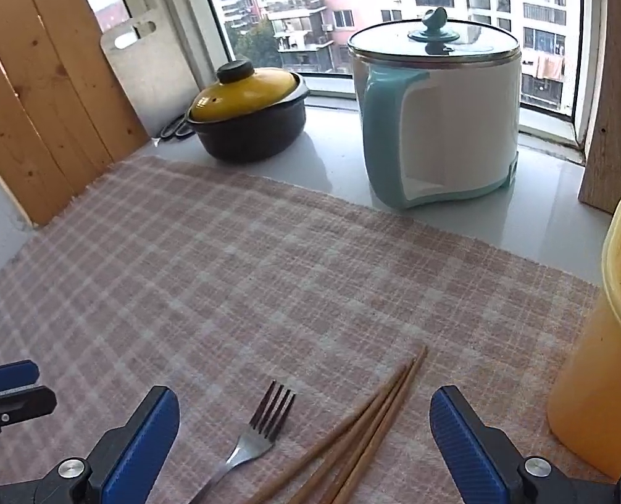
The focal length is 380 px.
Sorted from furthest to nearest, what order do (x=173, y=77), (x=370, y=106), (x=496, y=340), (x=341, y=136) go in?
(x=173, y=77) > (x=341, y=136) > (x=370, y=106) > (x=496, y=340)

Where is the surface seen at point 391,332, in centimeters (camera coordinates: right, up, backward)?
(6.0, -5.8, -27.1)

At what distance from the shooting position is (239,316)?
312 mm

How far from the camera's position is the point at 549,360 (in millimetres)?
224

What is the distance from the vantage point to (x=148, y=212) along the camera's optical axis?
0.463 metres

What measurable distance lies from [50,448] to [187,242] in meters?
0.257

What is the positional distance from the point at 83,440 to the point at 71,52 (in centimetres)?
57.8

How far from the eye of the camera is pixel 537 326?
24.4 cm

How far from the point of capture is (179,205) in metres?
0.455

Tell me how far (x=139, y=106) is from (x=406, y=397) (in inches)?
25.32

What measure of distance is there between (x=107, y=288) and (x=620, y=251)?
0.439 meters

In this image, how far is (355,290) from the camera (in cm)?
30.5

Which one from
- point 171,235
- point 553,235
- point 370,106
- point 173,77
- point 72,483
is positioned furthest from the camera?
point 173,77

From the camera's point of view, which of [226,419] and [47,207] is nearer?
[226,419]

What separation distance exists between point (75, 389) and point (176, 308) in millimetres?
129

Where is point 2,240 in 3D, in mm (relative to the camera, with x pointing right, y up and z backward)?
(-514, 35, -484)

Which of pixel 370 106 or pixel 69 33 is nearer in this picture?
pixel 370 106

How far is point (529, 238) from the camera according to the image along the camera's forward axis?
30.8 centimetres

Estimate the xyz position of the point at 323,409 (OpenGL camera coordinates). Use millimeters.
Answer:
(9, -106, -240)

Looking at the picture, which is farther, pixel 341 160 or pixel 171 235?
pixel 341 160

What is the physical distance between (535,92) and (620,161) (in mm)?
183

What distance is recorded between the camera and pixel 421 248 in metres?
0.322

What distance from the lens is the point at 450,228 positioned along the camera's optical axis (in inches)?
13.18
